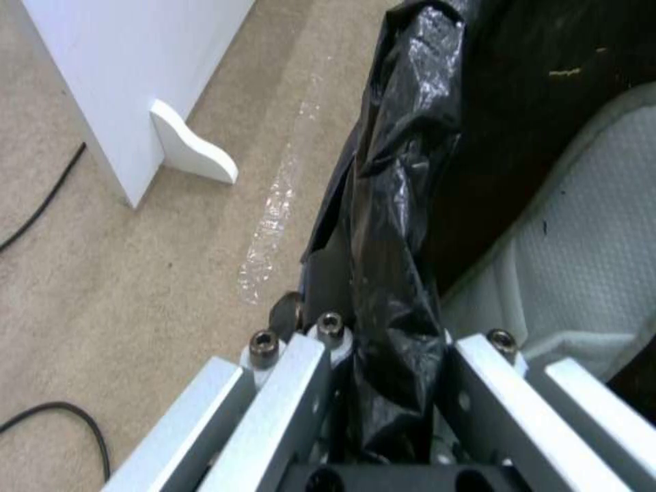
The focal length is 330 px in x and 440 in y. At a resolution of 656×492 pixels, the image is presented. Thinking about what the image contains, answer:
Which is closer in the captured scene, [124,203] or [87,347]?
[87,347]

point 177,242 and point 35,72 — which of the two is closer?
point 177,242

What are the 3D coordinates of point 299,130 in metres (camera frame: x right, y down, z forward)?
(-0.057, -0.181, 0.702)

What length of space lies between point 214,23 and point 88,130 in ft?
1.120

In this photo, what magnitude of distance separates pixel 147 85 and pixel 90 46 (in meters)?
0.112

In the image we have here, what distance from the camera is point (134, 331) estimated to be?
0.508m

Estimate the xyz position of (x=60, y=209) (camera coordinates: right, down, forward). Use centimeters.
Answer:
(-47.6, -4.8, 58.9)

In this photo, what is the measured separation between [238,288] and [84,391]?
0.239 m

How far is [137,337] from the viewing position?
0.506 metres

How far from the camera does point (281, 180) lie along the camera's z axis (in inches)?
25.43

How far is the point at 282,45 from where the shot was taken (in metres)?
0.815

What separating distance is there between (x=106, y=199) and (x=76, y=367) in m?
0.234

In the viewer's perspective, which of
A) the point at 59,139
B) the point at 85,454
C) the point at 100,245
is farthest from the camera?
the point at 59,139

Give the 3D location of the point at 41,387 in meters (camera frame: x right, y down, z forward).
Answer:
(-0.406, 0.151, 0.468)

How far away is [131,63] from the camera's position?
1.647 feet

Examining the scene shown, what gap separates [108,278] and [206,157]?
0.220 metres

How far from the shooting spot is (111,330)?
0.507m

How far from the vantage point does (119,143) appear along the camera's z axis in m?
0.509

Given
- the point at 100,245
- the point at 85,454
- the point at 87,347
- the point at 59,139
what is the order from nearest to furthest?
the point at 85,454, the point at 87,347, the point at 100,245, the point at 59,139

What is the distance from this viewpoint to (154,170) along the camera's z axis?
0.598m

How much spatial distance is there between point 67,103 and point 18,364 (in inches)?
11.62

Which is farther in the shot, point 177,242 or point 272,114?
point 272,114

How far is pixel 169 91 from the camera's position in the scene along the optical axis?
0.599m
